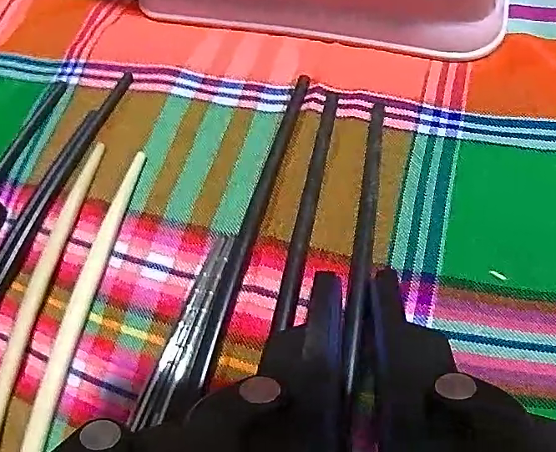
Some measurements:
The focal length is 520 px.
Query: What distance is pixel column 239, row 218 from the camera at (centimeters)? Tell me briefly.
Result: Approximately 14.4 centimetres.
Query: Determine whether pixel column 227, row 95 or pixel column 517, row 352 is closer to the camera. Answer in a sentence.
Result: Pixel column 517, row 352 is the nearer one.
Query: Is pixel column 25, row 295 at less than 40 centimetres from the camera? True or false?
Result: true
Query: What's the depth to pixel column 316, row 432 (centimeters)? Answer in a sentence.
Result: That's 7.6 centimetres.
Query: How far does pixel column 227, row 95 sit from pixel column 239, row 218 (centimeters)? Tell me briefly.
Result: Around 4.6 centimetres.
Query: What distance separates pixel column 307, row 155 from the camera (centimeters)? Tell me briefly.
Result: 14.9 centimetres from the camera.
